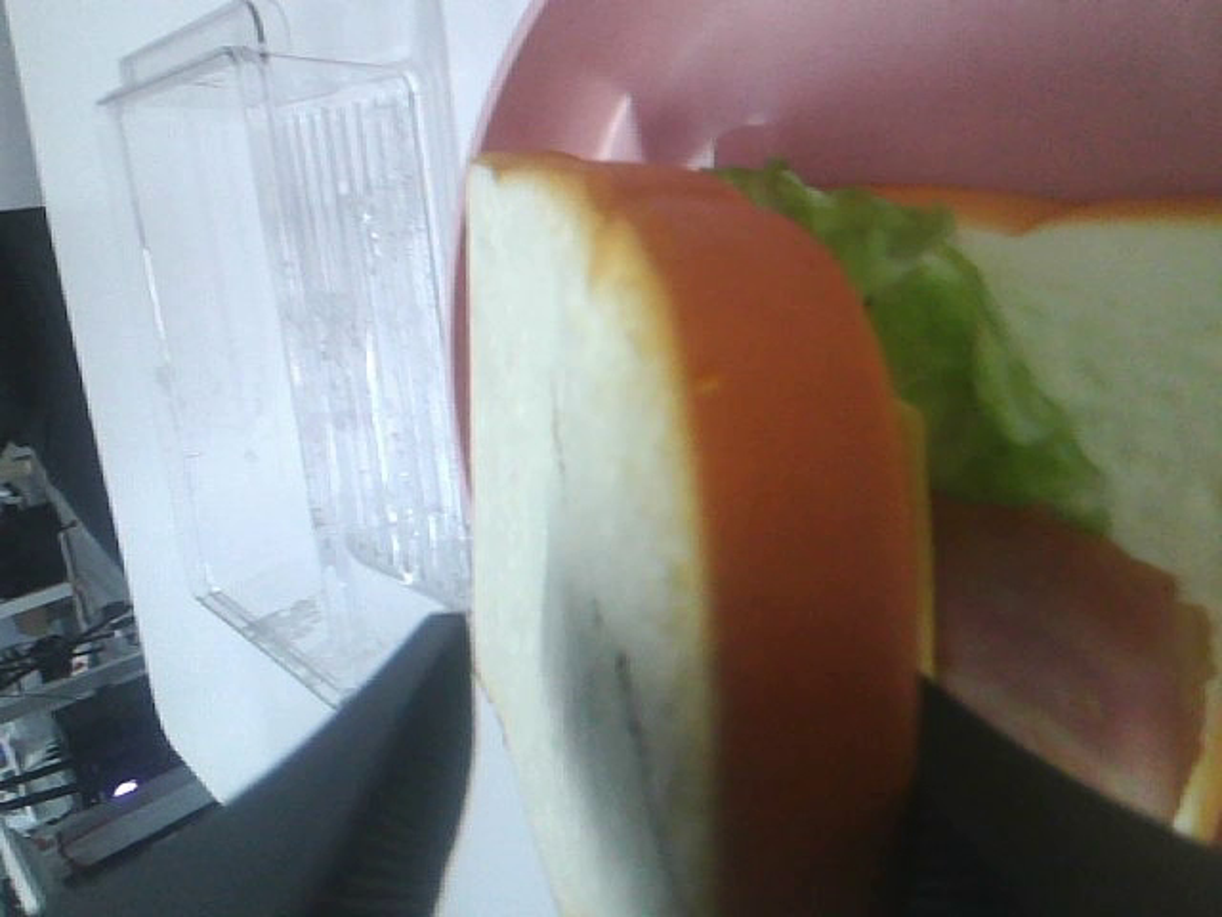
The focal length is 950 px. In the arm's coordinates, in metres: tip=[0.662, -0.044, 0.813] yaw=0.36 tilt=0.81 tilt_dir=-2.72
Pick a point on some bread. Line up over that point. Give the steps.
Bread: at (697, 554)
Where the gripper would land: (910, 486)
Error right in the picture ≈ 0.030 m (measured in the arm's xy plane; from this camera angle, the point appears left of the landing spot)
Error up in the picture ≈ 0.039 m (measured in the arm's xy plane; from this camera angle, the point appears below the landing spot)
Picture right, in the arm's axes = (cos(yaw), sin(yaw)) = (cos(0.36), sin(0.36)) = (0.936, 0.352)
Picture up, in the arm's axes = (-sin(yaw), cos(yaw)) = (-0.352, 0.936)
Move = error right × picture right + error up × picture up = 0.030 × (0.936, 0.352) + 0.039 × (-0.352, 0.936) = (0.014, 0.047) m
Goal = tip + move = (0.662, -0.044) + (0.014, 0.047) = (0.676, 0.003) m
Length of the move = √(0.014² + 0.047²) = 0.049 m
Lined up before moving (within 0.02 m)? 0.049 ≥ 0.02, so no
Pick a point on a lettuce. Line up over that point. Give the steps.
Lettuce: at (1003, 444)
Where the gripper would land: (910, 486)
Error right in the picture ≈ 0.024 m
Error up in the picture ≈ 0.025 m
Picture right, in the arm's axes = (cos(yaw), sin(yaw)) = (cos(0.36), sin(0.36)) = (0.936, 0.352)
Picture up, in the arm's axes = (-sin(yaw), cos(yaw)) = (-0.352, 0.936)
Move = error right × picture right + error up × picture up = 0.024 × (0.936, 0.352) + 0.025 × (-0.352, 0.936) = (0.014, 0.032) m
Goal = tip + move = (0.662, -0.044) + (0.014, 0.032) = (0.676, -0.012) m
Length of the move = √(0.014² + 0.032²) = 0.035 m
Lined up before moving (within 0.02 m)? 0.035 ≥ 0.02, so no
